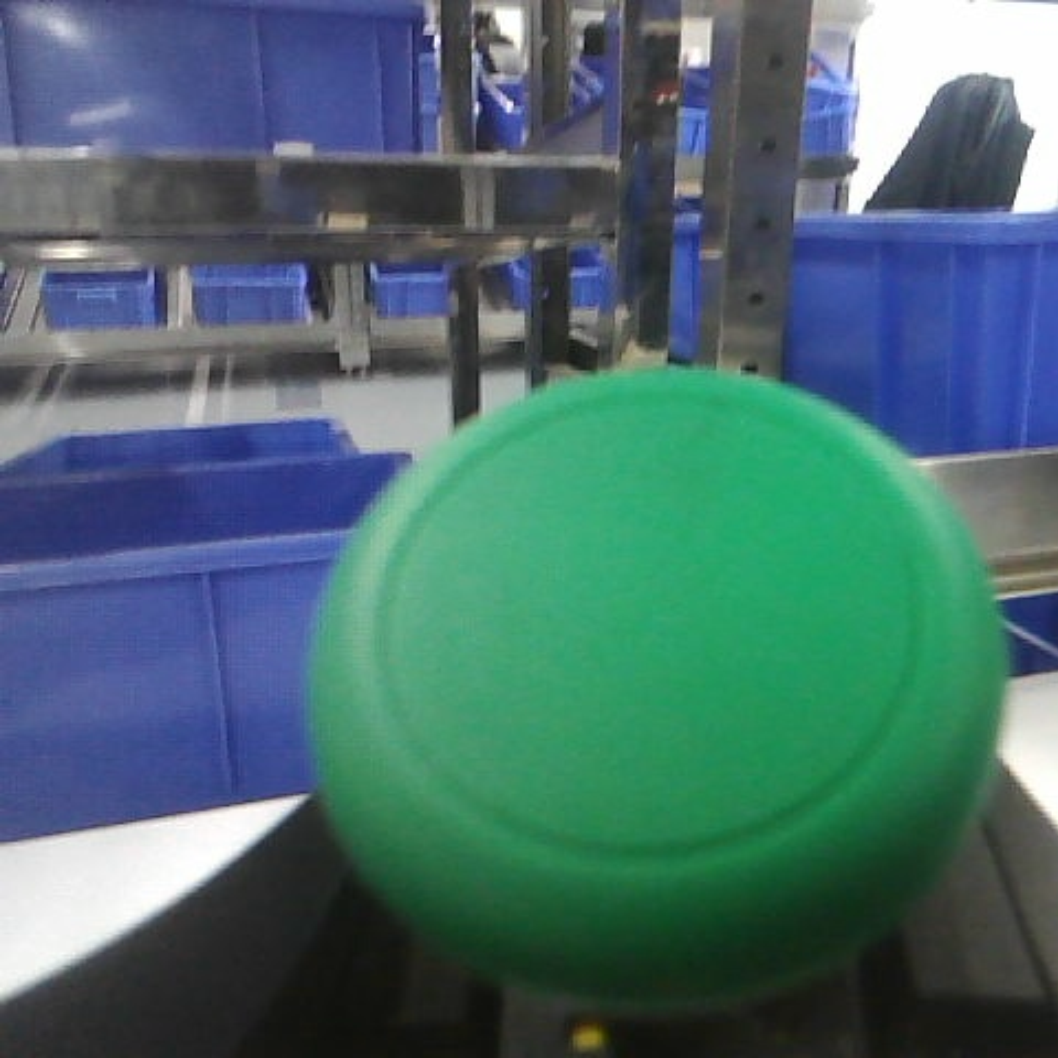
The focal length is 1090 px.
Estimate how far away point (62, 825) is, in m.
0.664
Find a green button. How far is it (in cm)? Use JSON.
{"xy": [655, 684], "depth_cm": 6.9}
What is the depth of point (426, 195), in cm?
62.5
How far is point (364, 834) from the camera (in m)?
0.068
